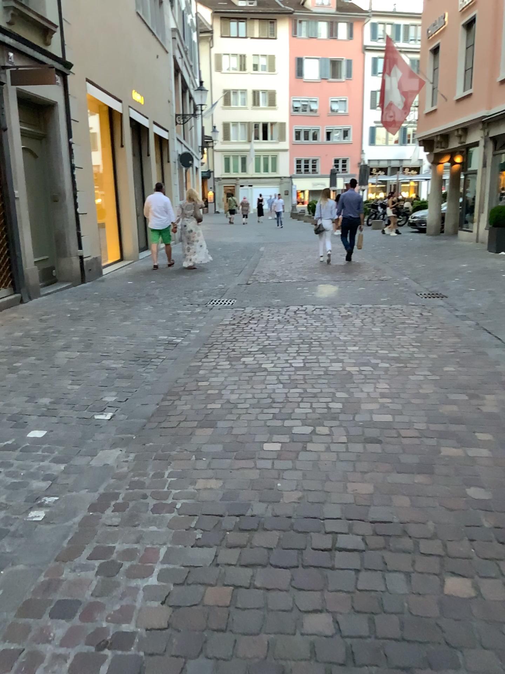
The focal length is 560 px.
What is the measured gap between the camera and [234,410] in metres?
3.58

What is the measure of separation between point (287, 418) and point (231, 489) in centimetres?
91

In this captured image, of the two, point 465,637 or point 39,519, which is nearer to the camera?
point 465,637

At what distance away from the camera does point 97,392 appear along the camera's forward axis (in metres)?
3.98

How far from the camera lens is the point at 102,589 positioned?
1.95m

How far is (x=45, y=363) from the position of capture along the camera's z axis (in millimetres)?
4590

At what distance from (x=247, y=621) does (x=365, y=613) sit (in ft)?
1.23

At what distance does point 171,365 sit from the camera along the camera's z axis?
15.0 feet

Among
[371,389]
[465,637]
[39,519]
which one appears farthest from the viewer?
[371,389]

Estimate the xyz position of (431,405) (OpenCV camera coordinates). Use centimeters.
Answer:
(114, 48, 355)

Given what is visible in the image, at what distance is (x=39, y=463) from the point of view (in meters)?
2.93

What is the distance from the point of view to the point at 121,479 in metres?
2.73

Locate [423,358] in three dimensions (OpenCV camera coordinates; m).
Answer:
(1.40, 0.23, 4.56)

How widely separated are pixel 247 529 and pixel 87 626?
0.71 m

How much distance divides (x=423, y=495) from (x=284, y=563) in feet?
2.59

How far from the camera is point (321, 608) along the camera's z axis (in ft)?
5.92

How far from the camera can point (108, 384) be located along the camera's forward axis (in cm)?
414

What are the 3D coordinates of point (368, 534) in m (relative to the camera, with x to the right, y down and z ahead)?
(0.46, 0.80, 2.19)

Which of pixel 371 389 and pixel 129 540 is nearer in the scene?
pixel 129 540

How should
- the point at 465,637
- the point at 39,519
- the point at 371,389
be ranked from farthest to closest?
1. the point at 371,389
2. the point at 39,519
3. the point at 465,637

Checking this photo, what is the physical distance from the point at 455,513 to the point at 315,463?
0.71 meters

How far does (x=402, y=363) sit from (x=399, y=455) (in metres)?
1.67

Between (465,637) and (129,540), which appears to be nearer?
(465,637)
